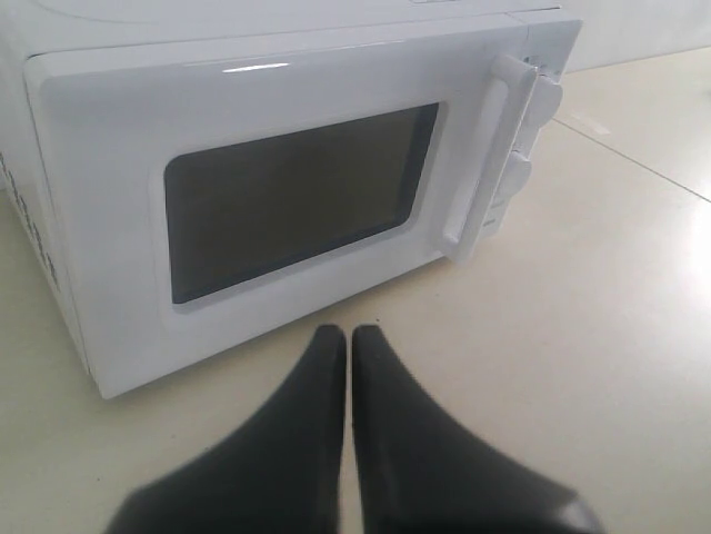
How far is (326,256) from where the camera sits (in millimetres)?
461

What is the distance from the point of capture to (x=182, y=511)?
2.03 inches

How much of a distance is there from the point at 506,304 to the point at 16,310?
17.60 inches

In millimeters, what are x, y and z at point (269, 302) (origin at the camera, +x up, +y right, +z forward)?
(-48, -68, 442)

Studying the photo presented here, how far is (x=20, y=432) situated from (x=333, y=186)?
0.911 ft

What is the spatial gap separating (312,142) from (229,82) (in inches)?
3.24

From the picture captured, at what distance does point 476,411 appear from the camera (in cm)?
44.7

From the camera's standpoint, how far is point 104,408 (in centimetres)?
40.4

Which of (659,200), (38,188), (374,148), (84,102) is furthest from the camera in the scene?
(659,200)

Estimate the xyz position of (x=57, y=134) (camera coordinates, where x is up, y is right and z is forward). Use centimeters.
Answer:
(5.2, -14.2, 26.5)

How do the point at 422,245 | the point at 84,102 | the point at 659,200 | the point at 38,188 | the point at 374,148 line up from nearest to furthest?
the point at 84,102 → the point at 38,188 → the point at 374,148 → the point at 422,245 → the point at 659,200

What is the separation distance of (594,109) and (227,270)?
86.6 centimetres

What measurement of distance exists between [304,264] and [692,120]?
93.2 cm

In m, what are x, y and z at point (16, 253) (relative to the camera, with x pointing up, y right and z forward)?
(-0.010, -0.314, 0.515)

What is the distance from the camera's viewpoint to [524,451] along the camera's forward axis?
0.425 metres

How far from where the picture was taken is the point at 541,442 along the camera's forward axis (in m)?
0.433

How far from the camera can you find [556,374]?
491 millimetres

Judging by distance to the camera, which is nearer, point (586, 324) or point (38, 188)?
point (38, 188)

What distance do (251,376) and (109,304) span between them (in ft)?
0.457

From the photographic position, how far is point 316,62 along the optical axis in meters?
0.317

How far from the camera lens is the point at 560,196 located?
743 millimetres

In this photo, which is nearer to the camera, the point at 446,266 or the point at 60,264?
the point at 60,264

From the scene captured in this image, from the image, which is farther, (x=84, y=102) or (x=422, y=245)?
(x=422, y=245)
